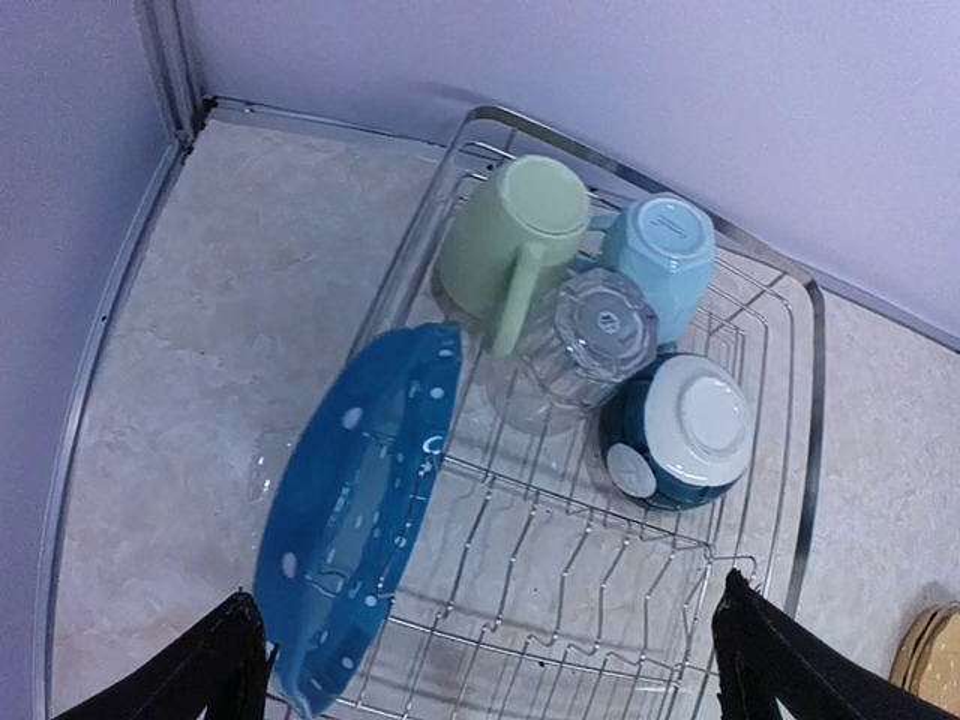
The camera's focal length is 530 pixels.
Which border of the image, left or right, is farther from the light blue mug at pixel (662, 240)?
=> left
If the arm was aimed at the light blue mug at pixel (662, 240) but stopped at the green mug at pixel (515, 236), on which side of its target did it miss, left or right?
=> left
